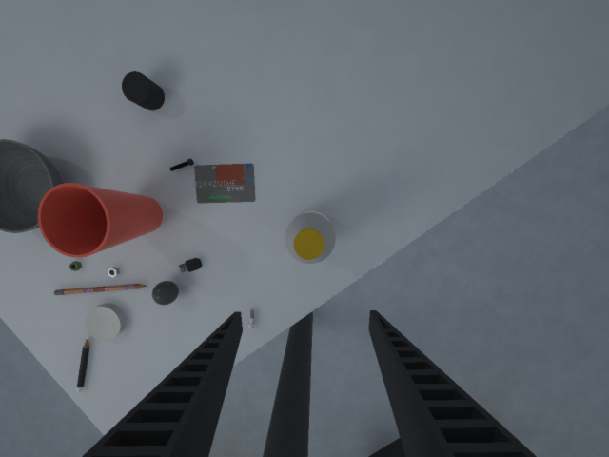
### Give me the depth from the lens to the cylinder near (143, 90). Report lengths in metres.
0.321 meters

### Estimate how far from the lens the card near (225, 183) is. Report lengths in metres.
0.361 meters

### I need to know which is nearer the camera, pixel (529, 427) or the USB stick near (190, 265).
the USB stick near (190, 265)

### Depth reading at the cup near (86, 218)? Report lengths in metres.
0.313 meters

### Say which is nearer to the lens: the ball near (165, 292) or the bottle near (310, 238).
the bottle

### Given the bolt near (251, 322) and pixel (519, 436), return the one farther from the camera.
pixel (519, 436)

